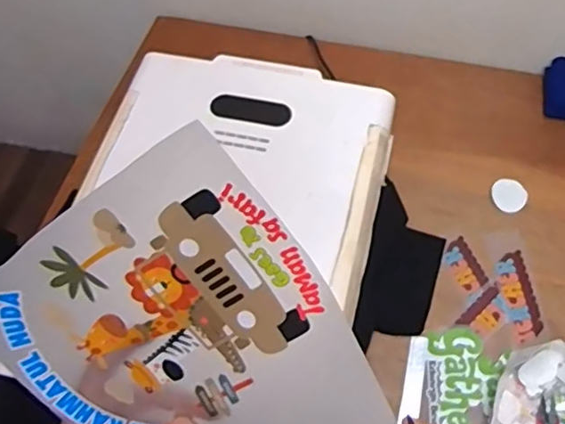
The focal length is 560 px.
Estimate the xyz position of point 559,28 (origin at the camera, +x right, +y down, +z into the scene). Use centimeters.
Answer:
(51.4, -33.9, 98.3)

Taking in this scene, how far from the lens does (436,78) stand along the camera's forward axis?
1.074m

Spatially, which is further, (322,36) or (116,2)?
(116,2)

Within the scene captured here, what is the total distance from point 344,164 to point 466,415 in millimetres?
388

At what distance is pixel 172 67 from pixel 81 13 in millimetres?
941

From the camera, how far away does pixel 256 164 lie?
0.794 meters

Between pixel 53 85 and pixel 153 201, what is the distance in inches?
68.73

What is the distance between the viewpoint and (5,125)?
1.947 m

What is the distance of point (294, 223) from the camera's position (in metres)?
0.741

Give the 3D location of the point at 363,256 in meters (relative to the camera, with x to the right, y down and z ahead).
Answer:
(0.107, 0.057, 0.736)

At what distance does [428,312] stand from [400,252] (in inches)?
3.94

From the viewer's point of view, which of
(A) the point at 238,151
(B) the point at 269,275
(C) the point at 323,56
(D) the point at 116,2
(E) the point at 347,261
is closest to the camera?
(B) the point at 269,275

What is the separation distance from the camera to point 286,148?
803 mm

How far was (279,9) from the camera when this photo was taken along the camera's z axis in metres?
1.105

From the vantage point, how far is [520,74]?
106.4 cm

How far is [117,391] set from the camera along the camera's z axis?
1.202 ft

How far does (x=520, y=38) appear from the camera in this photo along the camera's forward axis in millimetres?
1019

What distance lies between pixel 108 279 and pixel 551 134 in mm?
904

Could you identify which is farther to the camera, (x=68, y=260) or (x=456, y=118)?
(x=456, y=118)

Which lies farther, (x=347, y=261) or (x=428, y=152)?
(x=428, y=152)

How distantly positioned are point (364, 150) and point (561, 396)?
44.2 cm

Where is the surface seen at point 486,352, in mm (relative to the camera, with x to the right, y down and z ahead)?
(301, 206, 817)

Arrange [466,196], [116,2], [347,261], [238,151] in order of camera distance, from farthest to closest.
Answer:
[116,2]
[466,196]
[238,151]
[347,261]
